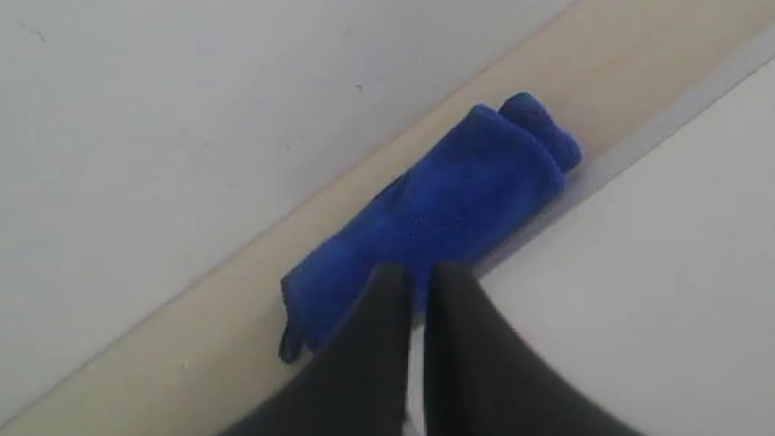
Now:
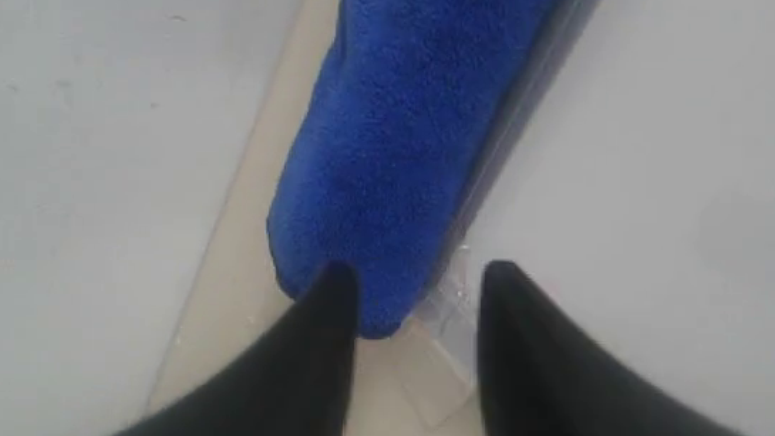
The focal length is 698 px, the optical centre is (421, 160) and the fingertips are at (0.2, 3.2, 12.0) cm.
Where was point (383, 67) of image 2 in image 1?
[427, 215]
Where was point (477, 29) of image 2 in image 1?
[485, 217]
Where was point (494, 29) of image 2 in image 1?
[492, 221]
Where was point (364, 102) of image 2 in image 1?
[407, 228]
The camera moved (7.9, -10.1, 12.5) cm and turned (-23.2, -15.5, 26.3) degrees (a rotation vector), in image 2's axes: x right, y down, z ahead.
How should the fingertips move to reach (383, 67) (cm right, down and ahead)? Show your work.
Same point in image 1: (427, 215)
Lens distortion: small
Corrected for the turn = (427, 215) rotated by (23.2, 15.5, -26.3) degrees = (580, -127)
Disparity in x = 580 − 383 = 197 px
Pixels from centre = 580 − 421 = 159 px
Depth = (focal length × move right − pixels from centre × move ahead) ÷ disparity = (698 × 7.9 − 159 × 12.5) ÷ 197 = (5514.2 − 1987.5) ÷ 197 = 3526.7 ÷ 197 = 17.9 cm
Right of the camera = (x − centre x) × depth ÷ focal length = (383 − 421) × 17.9 ÷ 698 = -1.0 cm
Down from the camera = (y − centre y) × depth ÷ focal length = (67 − 160) × 17.9 ÷ 698 = -2.4 cm
Offset = (right, down, depth) − fingertips = (-1.0, -2.4, 17.9) − (0.2, 3.2, 12.0) = (-1.2, -5.6, 5.9) cm
Would the fingertips close on that exact spot? no
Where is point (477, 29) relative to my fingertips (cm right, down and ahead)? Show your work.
Same point in image 1: (485, 217)
Lens distortion: small
Corrected for the turn = (485, 217) rotated by (23.2, 15.5, -26.3) degrees = (643, -159)
Disparity in y = -159 − 29 = -188 px
Pixels from centre = -159 − 160 = -319 px
Depth = (focal length × move down − pixels from centre × move ahead) ÷ disparity = (698 × (-10.1) − (-319) × 12.5) ÷ (-188) = (-7049.8 − (-3987.5)) ÷ (-188) = -3062.3 ÷ (-188) = 16.3 cm
Right of the camera = (x − centre x) × depth ÷ focal length = (477 − 421) × 16.3 ÷ 698 = 1.3 cm
Down from the camera = (y − centre y) × depth ÷ focal length = (29 − 160) × 16.3 ÷ 698 = -3.1 cm
Offset = (right, down, depth) − fingertips = (1.3, -3.1, 16.3) − (0.2, 3.2, 12.0) = (1.1, -6.3, 4.3) cm
Would the fingertips close on that exact spot? no
